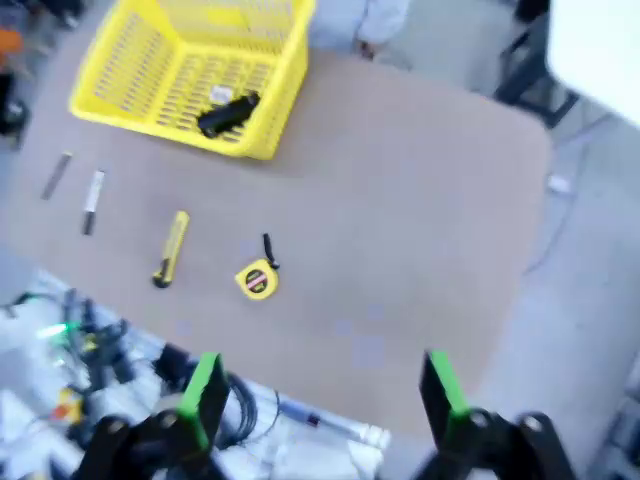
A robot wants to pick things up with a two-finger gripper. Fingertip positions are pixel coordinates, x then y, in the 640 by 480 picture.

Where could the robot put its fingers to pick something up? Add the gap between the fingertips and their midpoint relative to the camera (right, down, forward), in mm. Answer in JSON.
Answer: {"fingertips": [[258, 254], [268, 302]], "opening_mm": 80, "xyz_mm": [-93, 47, 591]}

